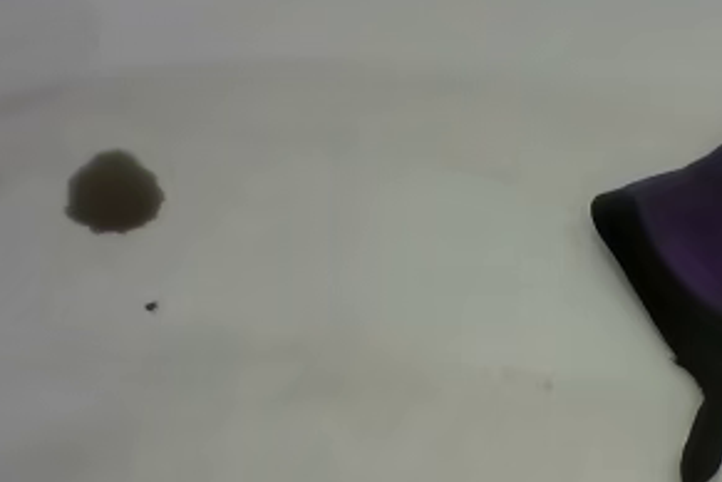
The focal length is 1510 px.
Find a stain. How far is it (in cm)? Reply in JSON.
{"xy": [112, 195], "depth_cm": 59.4}
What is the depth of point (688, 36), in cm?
65.1
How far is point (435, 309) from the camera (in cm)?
57.2
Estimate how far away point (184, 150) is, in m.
0.607
